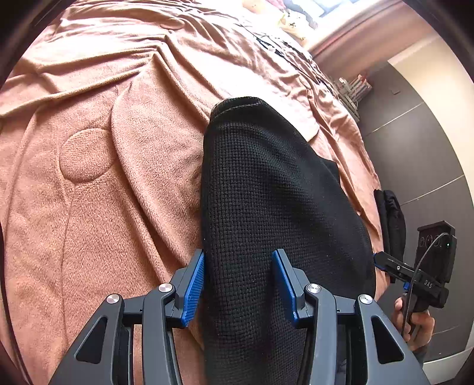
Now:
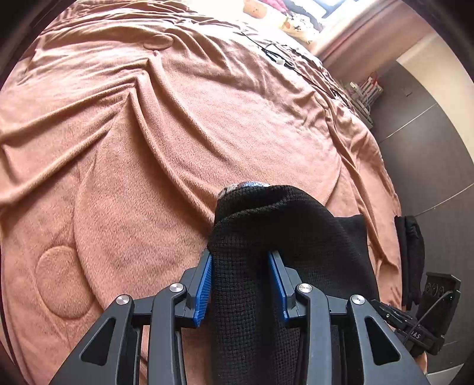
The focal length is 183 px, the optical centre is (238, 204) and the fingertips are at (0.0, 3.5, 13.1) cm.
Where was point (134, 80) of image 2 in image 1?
[156, 46]
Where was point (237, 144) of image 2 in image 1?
[232, 94]
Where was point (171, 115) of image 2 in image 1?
[185, 70]
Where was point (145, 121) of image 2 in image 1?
[169, 69]
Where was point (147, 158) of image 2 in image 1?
[170, 90]
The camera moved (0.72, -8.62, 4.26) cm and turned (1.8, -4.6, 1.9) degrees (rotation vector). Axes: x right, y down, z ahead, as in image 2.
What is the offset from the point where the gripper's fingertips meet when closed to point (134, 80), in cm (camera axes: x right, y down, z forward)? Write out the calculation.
Match in image 1: (156, 46)
Lens distortion: too large to triangulate
Depth ~ 16.2 cm
Right of the camera ~ -13.1 cm
Down from the camera ~ -15.8 cm
Offset = (right, down, depth) - fingertips = (-13.1, -15.8, 16.2) - (0.0, 3.5, 13.1) = (-13.1, -19.3, 3.1) cm
Would closing now pinch that exact spot? no
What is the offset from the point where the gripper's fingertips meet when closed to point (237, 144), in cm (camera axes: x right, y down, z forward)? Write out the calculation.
Match in image 1: (232, 94)
Lens distortion: too large to triangulate
Depth ~ 19.2 cm
Right of the camera ~ -0.1 cm
Down from the camera ~ -6.6 cm
Offset = (right, down, depth) - fingertips = (-0.1, -6.6, 19.2) - (0.0, 3.5, 13.1) = (-0.1, -10.1, 6.1) cm
Would closing now pinch that exact spot? no
